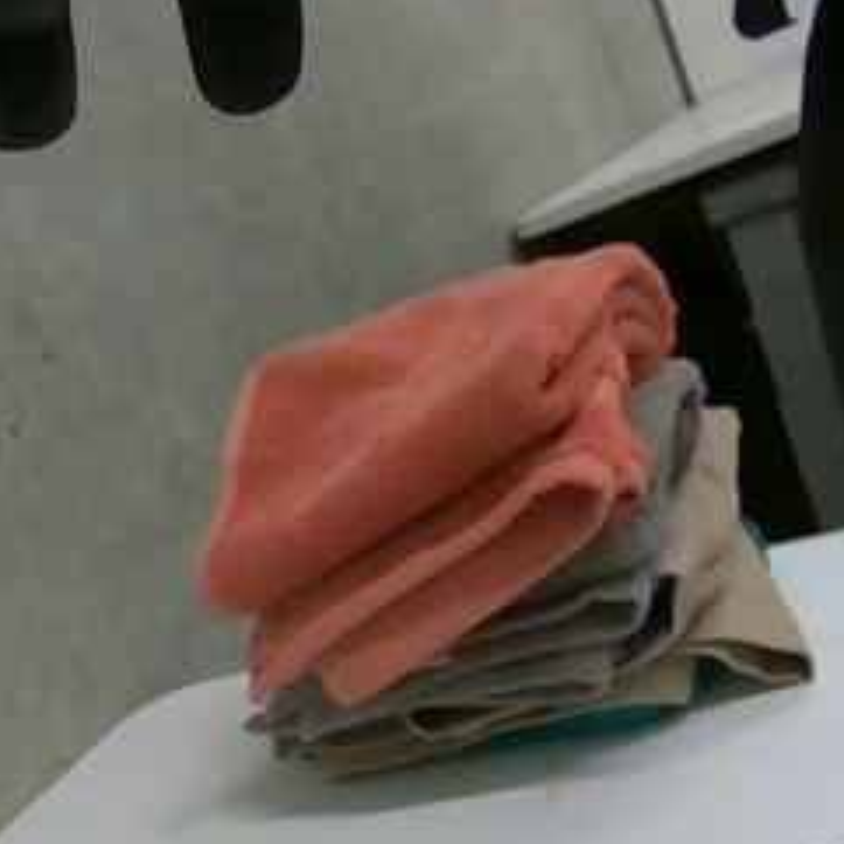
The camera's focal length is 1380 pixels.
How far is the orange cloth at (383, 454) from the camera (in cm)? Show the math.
True size ≈ 21.3 cm
Edges: (216, 518), (671, 346)
Apparent size = sqrt((671 - 216)^2 + (518 - 346)^2) = 486 px
Distance = focal length * true size / apparent size = 1380 * 21.3 / 486 = 60.5 cm
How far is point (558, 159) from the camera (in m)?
1.93
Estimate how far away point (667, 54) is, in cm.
246.8
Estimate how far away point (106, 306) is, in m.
1.03
